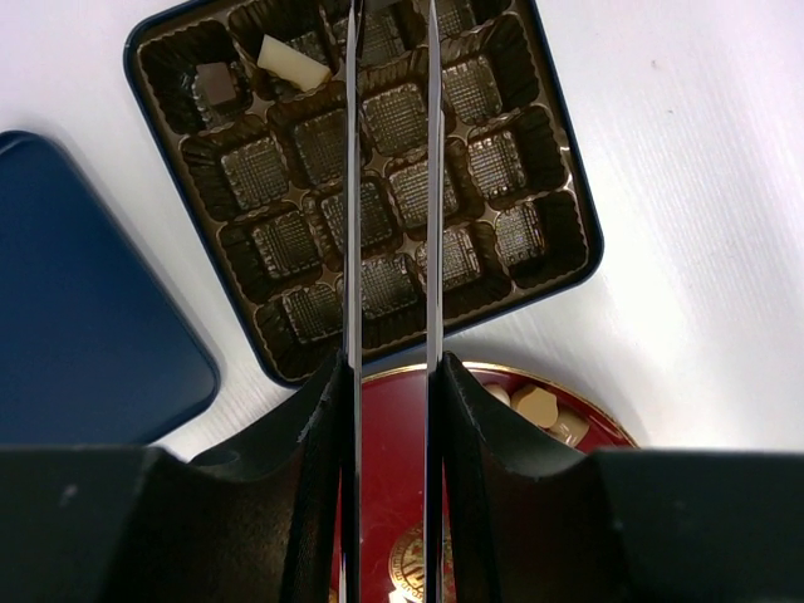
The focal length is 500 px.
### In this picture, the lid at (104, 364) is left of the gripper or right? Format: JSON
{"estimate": "left"}

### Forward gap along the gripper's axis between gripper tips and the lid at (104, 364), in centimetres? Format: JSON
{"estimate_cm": 8.2}

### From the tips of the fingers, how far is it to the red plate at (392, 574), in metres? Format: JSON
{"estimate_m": 0.249}

